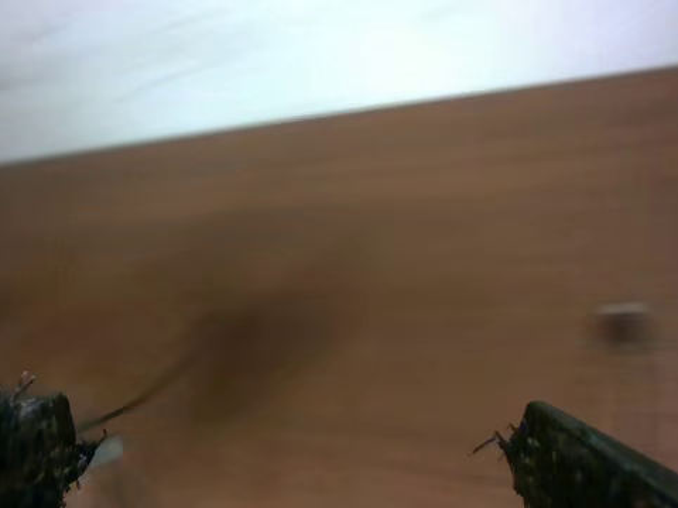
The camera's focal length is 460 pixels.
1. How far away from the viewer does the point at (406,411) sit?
It's roughly 346 mm from the lens.
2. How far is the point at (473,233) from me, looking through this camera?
Roughly 428 mm from the viewpoint.
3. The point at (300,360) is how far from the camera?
Approximately 386 mm.
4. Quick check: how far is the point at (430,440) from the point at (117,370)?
The distance is about 286 mm.
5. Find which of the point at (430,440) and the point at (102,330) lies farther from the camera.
The point at (102,330) sits farther back.
